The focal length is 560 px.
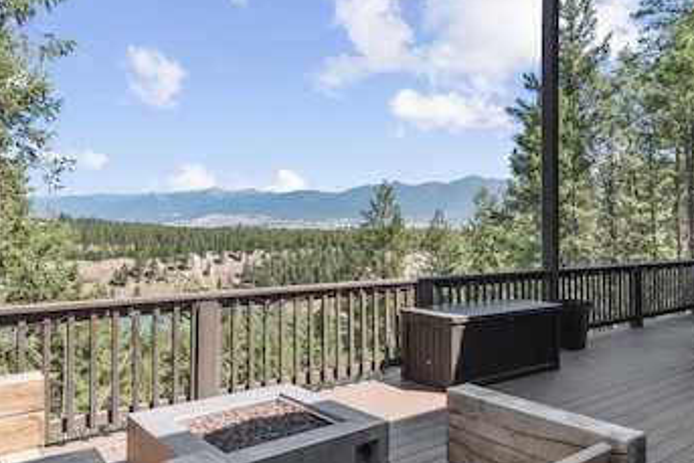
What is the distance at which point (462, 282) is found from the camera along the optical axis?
16.3 ft

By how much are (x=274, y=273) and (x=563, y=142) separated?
27.8m

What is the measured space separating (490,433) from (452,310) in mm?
2328

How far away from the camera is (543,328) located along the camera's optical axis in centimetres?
465

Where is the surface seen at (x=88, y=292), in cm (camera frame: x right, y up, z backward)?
(-879, -202, -1994)

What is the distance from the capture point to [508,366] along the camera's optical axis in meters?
4.48

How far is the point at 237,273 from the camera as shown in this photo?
42.2m

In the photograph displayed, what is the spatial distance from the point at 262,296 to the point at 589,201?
18142 mm

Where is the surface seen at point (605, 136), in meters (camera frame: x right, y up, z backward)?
(9.23, 3.39, -18.88)

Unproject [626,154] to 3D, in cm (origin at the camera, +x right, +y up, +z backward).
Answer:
(990, 273, -1880)

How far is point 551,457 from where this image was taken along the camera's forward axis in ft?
6.24

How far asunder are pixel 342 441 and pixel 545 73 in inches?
166

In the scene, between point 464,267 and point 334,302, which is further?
point 464,267

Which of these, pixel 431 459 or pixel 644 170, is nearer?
pixel 431 459

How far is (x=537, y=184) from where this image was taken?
18131mm

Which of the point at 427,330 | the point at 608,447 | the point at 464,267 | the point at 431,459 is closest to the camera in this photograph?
the point at 608,447

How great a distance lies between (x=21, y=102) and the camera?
1415 cm

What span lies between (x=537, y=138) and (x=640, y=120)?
436cm

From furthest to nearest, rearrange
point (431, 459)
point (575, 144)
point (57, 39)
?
1. point (575, 144)
2. point (57, 39)
3. point (431, 459)

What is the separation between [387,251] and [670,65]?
1910cm

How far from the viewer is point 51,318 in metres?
3.45

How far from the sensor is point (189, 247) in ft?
132

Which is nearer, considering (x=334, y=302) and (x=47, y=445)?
(x=47, y=445)
